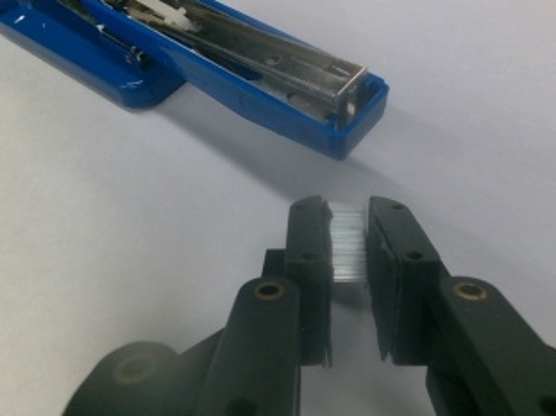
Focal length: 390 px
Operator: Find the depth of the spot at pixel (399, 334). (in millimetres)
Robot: approximately 74 mm
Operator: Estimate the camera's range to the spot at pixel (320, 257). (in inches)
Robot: approximately 2.9 in
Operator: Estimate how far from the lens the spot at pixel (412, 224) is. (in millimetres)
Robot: approximately 81 mm
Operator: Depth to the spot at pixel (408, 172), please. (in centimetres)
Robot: approximately 13.2 cm
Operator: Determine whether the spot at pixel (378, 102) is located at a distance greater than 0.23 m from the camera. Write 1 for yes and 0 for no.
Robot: 0
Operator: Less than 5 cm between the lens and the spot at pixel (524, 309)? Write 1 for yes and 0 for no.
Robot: 0
